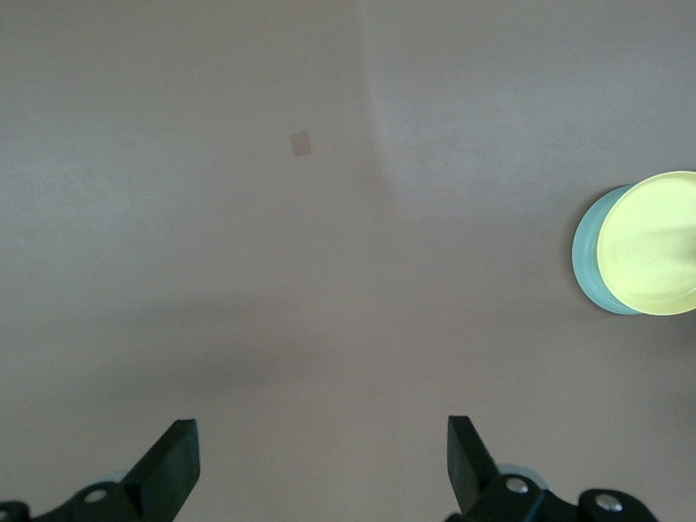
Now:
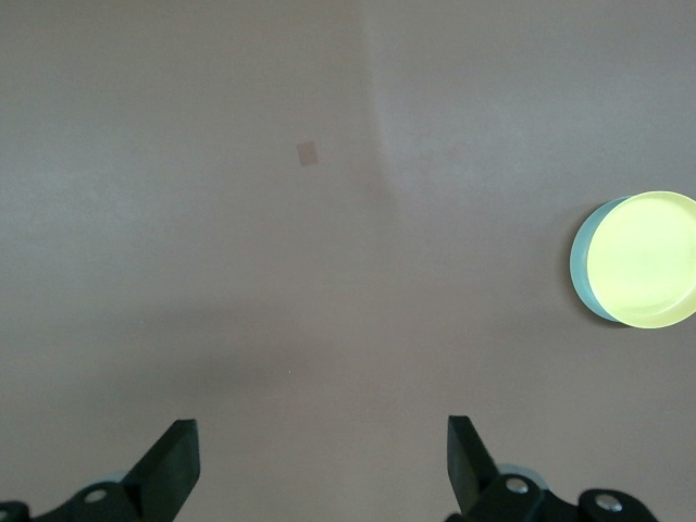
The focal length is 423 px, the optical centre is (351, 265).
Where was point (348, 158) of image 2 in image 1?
[343, 147]
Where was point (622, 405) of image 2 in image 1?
[627, 399]
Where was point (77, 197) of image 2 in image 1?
[65, 190]
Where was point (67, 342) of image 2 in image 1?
[57, 339]
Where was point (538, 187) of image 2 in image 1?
[540, 176]
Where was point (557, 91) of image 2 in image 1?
[558, 76]
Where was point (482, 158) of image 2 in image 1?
[481, 146]
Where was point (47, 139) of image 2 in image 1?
[32, 131]
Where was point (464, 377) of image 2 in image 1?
[465, 372]
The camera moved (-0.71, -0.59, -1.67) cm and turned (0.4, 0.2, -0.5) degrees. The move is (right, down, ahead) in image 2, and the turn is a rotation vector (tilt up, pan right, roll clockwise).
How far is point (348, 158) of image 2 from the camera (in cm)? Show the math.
In image 1: (343, 147)
Lens distortion: small
Corrected for the turn = (343, 147) rotated by (-0.4, -0.2, 0.5) degrees = (343, 150)
Parallax in y = 150 - 158 = -8 px, too small to triangulate
Depth by eye ~ 57.1 cm
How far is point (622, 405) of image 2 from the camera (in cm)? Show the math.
In image 1: (627, 399)
Lens distortion: small
Corrected for the turn = (627, 399) rotated by (-0.4, -0.2, 0.5) degrees = (624, 404)
Parallax in x = 624 - 622 = 2 px, too small to triangulate
Depth by eye ~ 62.1 cm
